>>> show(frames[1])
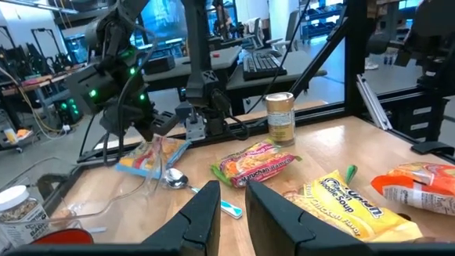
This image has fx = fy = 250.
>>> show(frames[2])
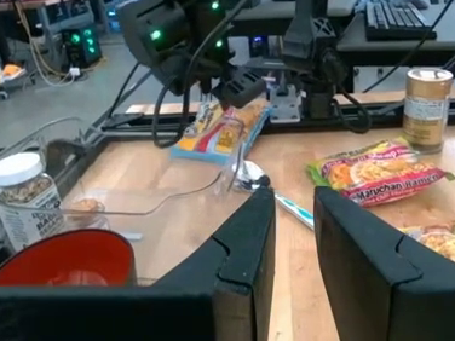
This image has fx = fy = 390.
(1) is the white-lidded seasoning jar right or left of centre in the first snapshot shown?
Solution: left
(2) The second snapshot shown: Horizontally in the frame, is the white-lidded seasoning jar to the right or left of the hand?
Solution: left
